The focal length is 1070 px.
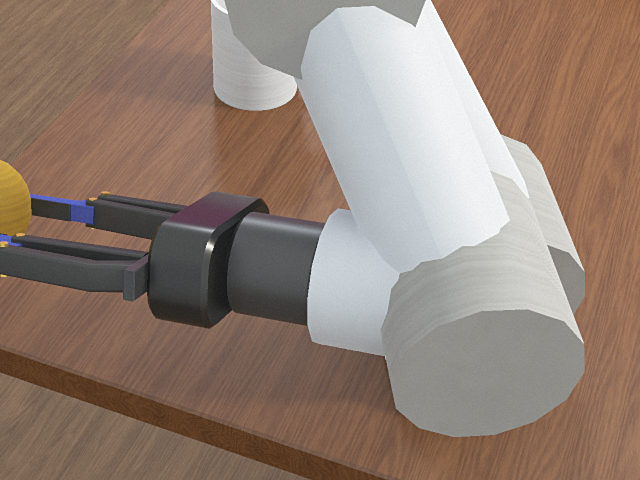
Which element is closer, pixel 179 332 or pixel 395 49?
pixel 395 49

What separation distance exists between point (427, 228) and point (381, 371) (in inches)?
9.03

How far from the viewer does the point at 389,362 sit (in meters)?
0.48

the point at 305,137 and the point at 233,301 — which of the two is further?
the point at 305,137

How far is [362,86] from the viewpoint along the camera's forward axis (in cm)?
47.5

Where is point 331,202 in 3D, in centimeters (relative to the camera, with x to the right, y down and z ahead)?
(0.9, -2.8, 81.3)

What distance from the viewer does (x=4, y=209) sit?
57.0cm

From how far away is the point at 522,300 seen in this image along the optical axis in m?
0.46

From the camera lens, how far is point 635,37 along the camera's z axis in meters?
1.00

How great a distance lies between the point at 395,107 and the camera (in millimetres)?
476

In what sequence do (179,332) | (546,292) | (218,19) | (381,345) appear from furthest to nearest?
(218,19)
(179,332)
(381,345)
(546,292)

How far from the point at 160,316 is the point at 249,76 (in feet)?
1.27

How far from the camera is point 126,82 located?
918 mm

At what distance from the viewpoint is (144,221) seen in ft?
1.96

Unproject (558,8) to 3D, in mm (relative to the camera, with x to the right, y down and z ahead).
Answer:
(230, -223, 1036)

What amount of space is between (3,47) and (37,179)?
1327 mm

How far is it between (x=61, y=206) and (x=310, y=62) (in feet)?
0.65

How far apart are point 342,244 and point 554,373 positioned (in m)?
0.11

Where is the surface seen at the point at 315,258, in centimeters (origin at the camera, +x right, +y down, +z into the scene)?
(-0.2, 0.9, 50.6)

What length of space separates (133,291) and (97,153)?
0.36 m

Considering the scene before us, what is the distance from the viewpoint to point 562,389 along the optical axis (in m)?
0.50

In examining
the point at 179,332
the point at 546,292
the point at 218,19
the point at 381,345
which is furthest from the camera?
the point at 218,19
